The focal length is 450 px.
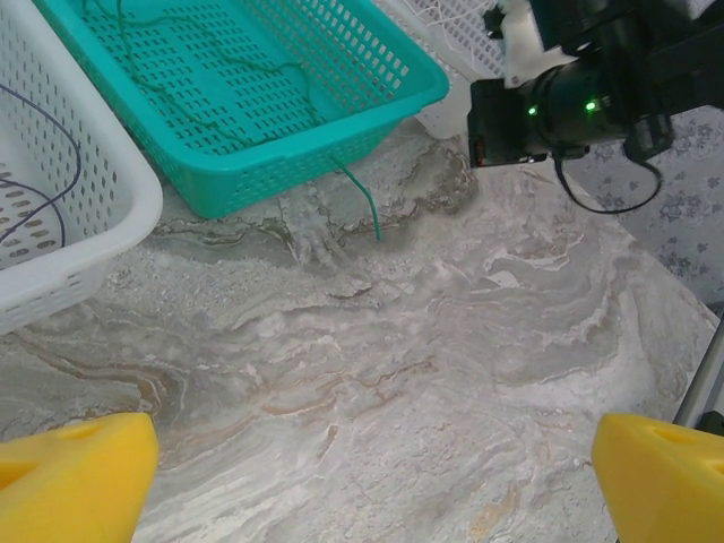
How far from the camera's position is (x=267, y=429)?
290 millimetres

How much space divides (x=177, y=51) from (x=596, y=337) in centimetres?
50.7

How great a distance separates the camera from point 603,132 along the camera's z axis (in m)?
0.266

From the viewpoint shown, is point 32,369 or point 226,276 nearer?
point 32,369

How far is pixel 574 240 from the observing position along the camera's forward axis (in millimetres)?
507

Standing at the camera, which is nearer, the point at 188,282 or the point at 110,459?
the point at 110,459

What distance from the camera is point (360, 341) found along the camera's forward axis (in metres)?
0.347

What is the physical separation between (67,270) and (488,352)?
0.310m

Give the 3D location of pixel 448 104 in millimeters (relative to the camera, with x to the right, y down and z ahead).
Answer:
(83, -173, 456)

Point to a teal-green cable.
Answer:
(375,216)

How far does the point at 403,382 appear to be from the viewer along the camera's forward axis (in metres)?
0.340

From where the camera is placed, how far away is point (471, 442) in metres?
0.333

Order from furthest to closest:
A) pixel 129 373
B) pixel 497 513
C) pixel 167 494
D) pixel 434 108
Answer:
pixel 434 108
pixel 497 513
pixel 129 373
pixel 167 494

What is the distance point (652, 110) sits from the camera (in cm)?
23.9

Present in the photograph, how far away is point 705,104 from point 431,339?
23.6 centimetres

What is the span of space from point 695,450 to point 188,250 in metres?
0.330

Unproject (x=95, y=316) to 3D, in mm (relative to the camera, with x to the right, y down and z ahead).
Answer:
(-179, 29, 290)

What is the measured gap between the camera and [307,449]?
0.291 metres
